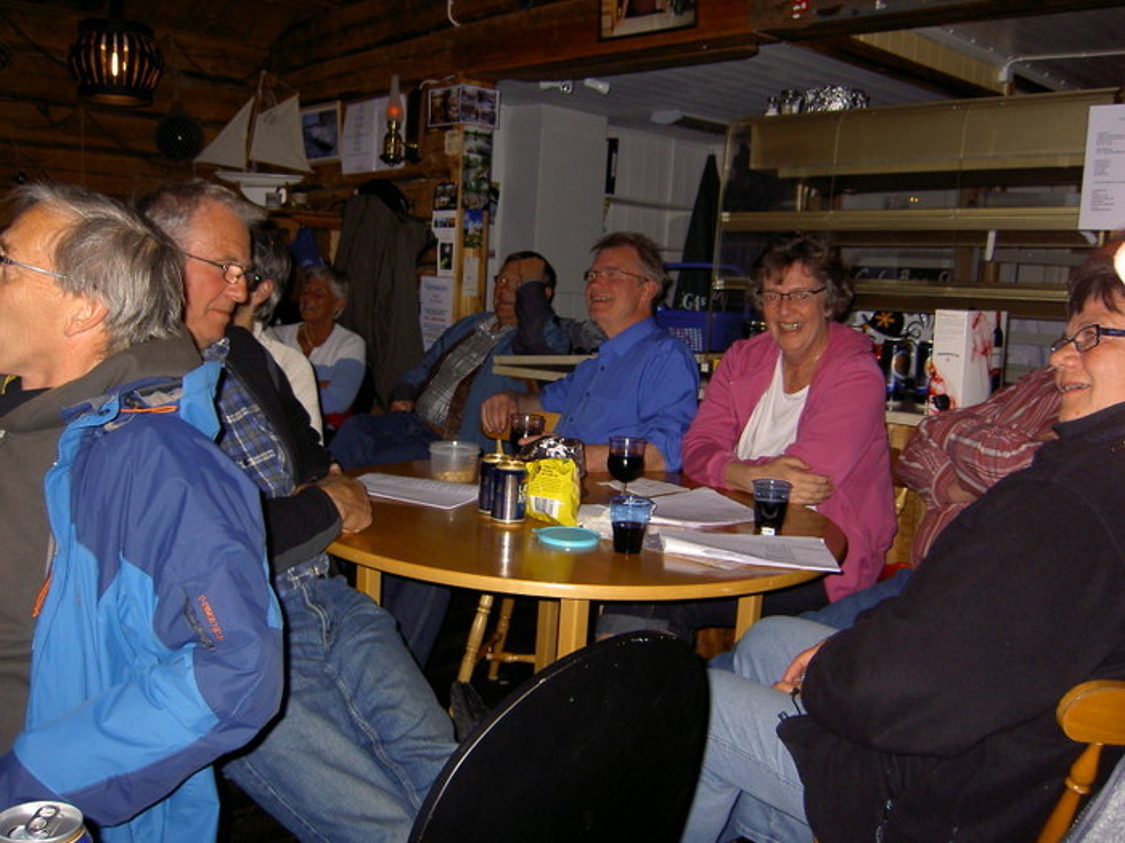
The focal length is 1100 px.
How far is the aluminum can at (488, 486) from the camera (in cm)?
233.2
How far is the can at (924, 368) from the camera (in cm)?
305.6
